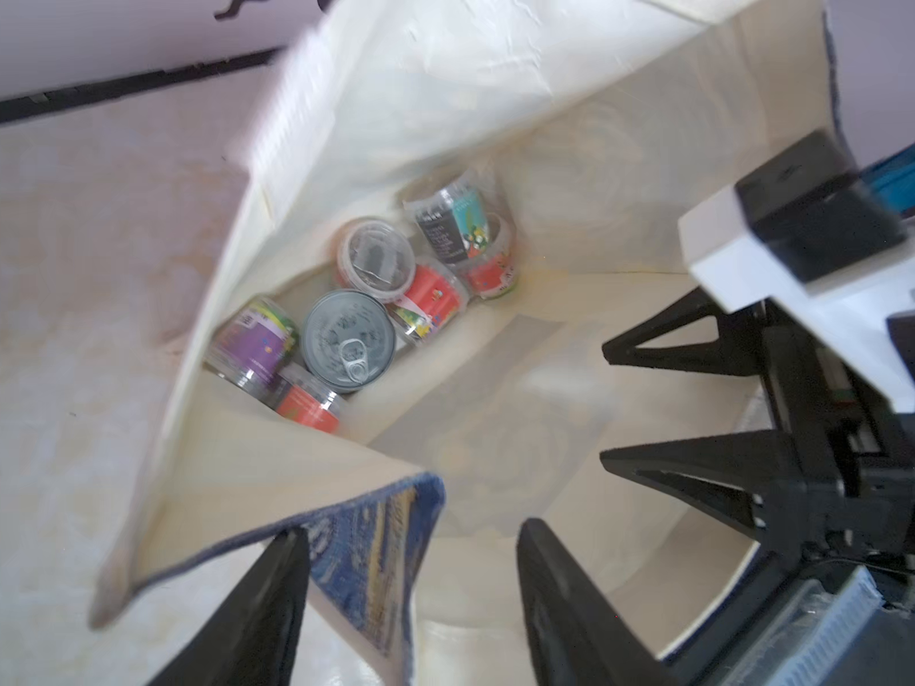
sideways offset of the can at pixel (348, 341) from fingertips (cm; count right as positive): -4.6
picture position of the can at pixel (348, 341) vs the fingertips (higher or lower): higher
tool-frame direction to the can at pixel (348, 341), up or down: down
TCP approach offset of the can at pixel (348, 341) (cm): 20.2
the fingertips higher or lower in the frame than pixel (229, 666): higher
